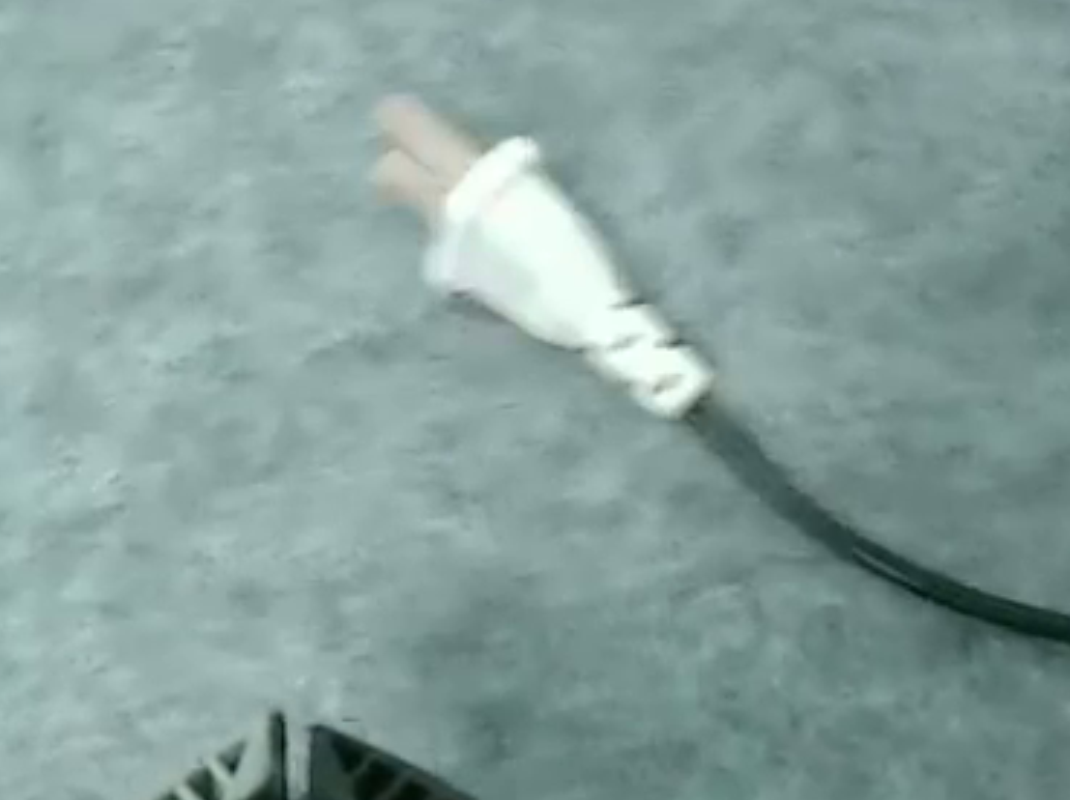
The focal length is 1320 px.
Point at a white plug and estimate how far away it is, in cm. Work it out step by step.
Location: (508, 244)
Opposite edges: (392, 98), (612, 379)
Apparent size = sqrt((612 - 392)**2 + (379 - 98)**2) = 357 px
Actual size ~ 4.3 cm
Distance = focal length * actual size / apparent size = 1320 * 4.3 / 357 = 15.9 cm
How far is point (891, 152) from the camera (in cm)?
16.9
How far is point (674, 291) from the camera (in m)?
0.167
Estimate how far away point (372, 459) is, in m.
0.165
